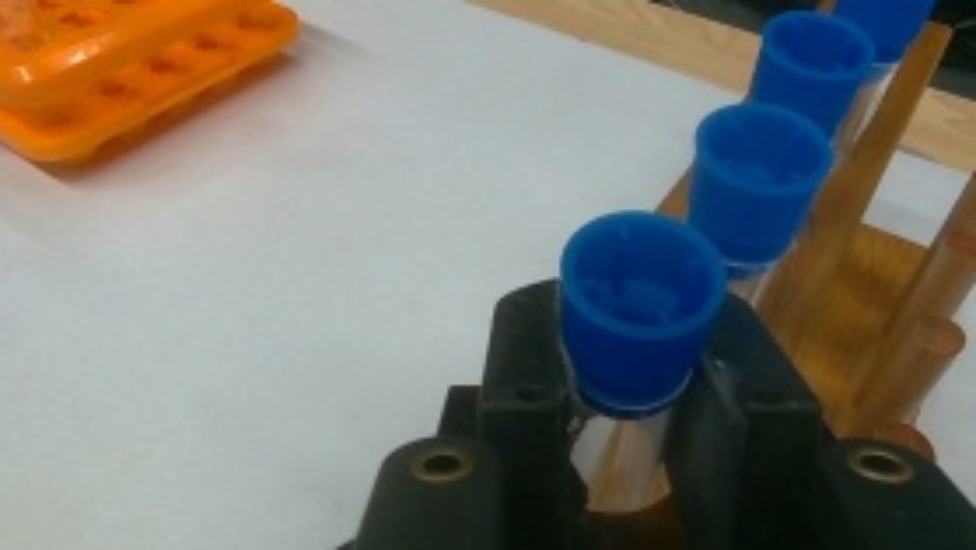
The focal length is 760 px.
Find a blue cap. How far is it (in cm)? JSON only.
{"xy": [641, 267], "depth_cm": 8.4}
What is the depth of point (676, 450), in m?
0.091
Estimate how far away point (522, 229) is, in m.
0.269
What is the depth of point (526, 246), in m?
0.262
